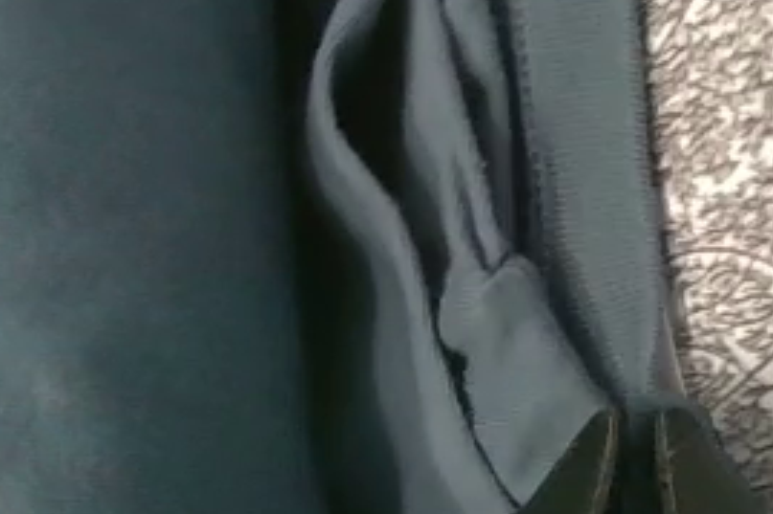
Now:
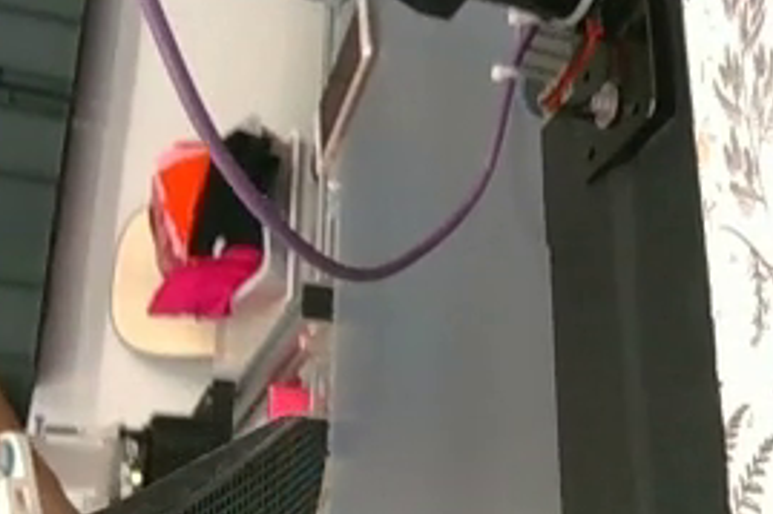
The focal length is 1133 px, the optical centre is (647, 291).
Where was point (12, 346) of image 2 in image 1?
out of view
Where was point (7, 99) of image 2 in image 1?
out of view
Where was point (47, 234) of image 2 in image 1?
out of view
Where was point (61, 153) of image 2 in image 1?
out of view
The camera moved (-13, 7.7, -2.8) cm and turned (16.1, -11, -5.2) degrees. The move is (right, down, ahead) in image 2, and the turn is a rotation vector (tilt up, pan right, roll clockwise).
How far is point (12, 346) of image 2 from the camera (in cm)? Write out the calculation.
In image 1: out of view, so can't triangulate
Estimated depth ~ 217.6 cm
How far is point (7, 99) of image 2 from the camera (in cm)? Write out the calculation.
In image 1: out of view, so can't triangulate
Estimated depth ~ 232.3 cm
